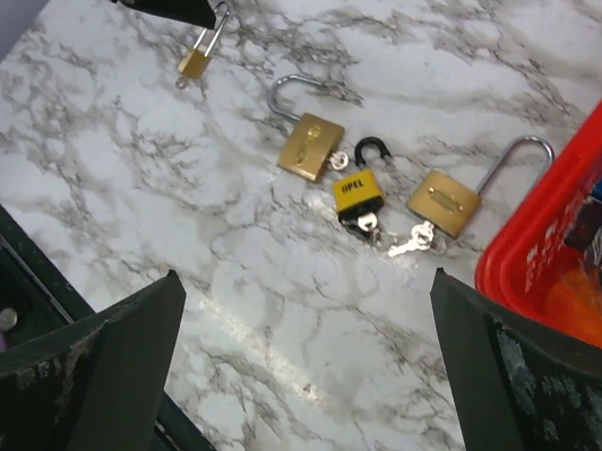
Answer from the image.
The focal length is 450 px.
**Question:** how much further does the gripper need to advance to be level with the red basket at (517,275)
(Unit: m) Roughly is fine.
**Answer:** 0.02 meters.

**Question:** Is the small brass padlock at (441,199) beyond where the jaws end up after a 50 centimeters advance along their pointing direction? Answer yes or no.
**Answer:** No.

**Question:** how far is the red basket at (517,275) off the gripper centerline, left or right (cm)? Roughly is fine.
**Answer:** Right: 9 centimeters.

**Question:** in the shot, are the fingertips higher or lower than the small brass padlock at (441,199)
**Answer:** Lower.

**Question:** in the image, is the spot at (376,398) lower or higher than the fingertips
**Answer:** Lower.

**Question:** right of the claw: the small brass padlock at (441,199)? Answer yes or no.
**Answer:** Yes.

